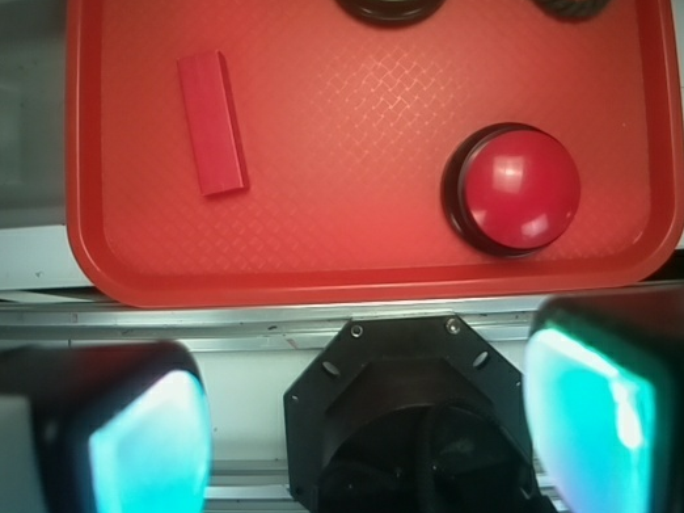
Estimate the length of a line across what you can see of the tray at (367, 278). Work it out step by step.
Physical size: about 41.0 cm
Edges: (67, 99), (679, 99)
Apparent size = 679 - 67 = 612 px
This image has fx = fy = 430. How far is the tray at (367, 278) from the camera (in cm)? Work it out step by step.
Distance from the camera = focal length * physical size / apparent size = 430 * 41.0 / 612 = 28.8 cm
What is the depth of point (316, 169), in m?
0.288
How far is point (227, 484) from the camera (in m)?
0.281
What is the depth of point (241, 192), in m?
0.286
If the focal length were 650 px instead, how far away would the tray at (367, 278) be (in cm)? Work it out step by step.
Distance from the camera = focal length * physical size / apparent size = 650 * 41.0 / 612 = 43.5 cm
